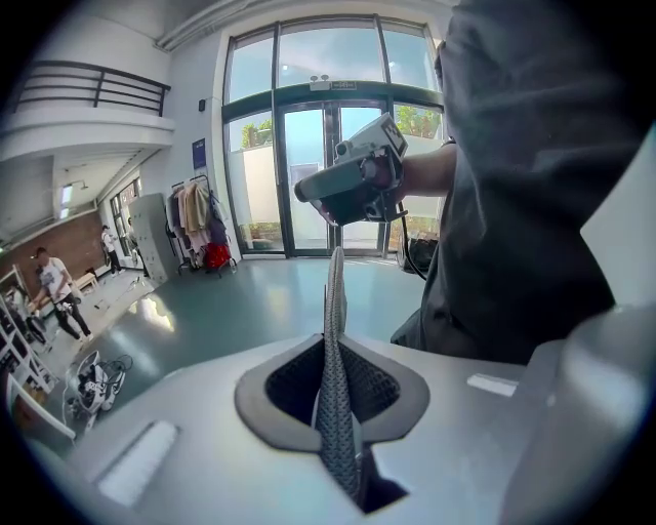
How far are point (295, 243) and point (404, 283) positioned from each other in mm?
1774

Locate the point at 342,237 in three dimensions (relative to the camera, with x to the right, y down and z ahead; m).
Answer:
(0.234, -0.344, 2.467)

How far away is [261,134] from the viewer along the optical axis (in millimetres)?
1858

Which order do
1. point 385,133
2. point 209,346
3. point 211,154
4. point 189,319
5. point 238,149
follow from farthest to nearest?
1. point 238,149
2. point 211,154
3. point 189,319
4. point 209,346
5. point 385,133

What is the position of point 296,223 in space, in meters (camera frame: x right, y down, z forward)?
(-0.504, -0.570, 2.404)

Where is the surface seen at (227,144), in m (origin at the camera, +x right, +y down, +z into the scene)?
(-1.620, -1.837, 1.870)

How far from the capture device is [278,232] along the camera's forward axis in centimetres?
249.6

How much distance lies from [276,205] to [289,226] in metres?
0.39

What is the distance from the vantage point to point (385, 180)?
19.9 cm

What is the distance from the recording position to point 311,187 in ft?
0.56

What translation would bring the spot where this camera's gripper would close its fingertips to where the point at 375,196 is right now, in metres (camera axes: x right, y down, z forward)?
(0.063, -0.147, 0.108)

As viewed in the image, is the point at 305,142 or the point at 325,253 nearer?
the point at 305,142

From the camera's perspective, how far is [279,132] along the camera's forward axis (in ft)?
5.93

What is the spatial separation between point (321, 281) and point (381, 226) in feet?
4.21

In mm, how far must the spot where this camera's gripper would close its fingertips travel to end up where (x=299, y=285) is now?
1850

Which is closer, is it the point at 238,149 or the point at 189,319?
the point at 189,319

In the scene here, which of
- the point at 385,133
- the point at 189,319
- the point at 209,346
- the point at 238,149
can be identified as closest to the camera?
the point at 385,133

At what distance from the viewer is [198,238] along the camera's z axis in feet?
6.20

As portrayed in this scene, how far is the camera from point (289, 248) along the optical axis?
8.318 feet

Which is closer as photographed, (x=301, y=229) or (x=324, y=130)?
(x=324, y=130)

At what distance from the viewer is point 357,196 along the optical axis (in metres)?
0.22

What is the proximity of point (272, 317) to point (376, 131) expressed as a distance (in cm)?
159.4

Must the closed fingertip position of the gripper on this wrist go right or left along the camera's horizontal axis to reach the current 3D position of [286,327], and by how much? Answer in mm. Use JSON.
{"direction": "left", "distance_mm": 392}

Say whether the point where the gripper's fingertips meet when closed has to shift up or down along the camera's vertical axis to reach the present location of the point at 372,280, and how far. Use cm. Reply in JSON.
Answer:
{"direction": "down", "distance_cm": 23.0}

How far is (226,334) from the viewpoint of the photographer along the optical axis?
1.19 metres

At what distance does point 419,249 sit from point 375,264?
2.238 ft

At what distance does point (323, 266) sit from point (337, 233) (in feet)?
1.84
